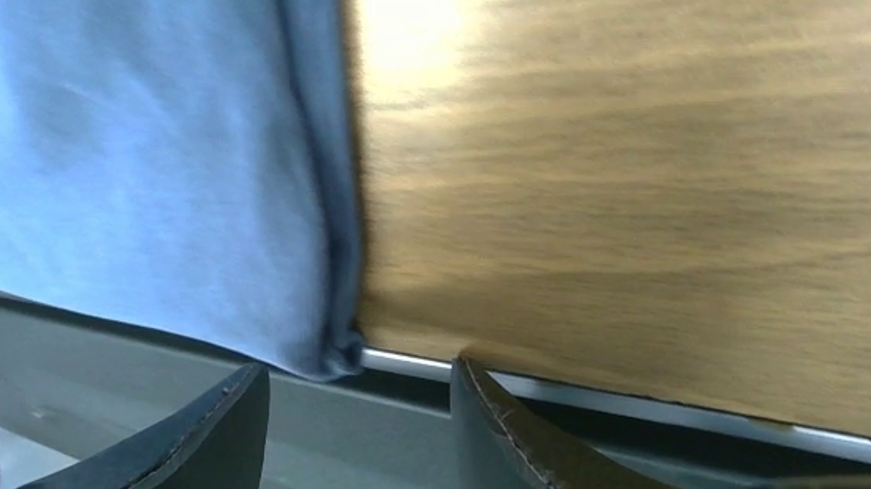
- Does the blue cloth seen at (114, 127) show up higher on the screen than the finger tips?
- Yes.
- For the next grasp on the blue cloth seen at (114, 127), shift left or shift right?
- With respect to the fingers, the blue cloth seen at (114, 127) is located on the left.
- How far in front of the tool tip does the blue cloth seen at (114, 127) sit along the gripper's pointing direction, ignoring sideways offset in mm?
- The approach depth from the fingertips to the blue cloth seen at (114, 127) is about 32 millimeters.
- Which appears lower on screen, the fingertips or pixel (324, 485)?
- Pixel (324, 485) is lower in the 2D image.
